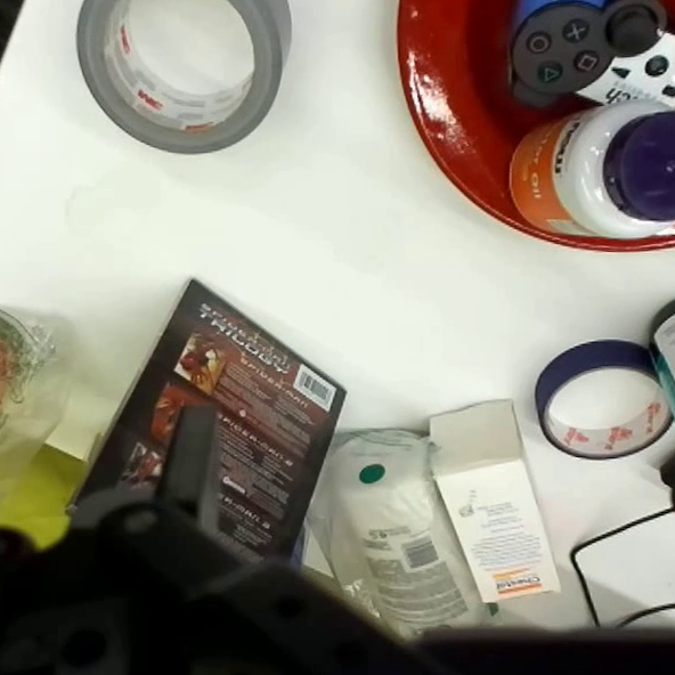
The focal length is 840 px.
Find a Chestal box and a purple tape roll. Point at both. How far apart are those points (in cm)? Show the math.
Chestal box: pixel (490, 511), depth ≈ 56.8 cm
Purple tape roll: pixel (598, 354), depth ≈ 55.0 cm
Offset in the image plane ≈ 12.6 cm
Depth offset = 56.8 - 55.0 = 1.8 cm
Total distance = √(offset in the image plane² + depth offset²) = √(12.6² + 1.8²) = 12.7 cm
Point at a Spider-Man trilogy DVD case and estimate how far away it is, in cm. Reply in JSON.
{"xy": [237, 400], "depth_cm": 53.5}
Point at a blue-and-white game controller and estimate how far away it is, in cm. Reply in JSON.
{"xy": [642, 70], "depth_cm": 39.5}
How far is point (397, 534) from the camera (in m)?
0.582
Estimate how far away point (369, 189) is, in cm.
50.1
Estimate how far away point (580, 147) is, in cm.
37.4
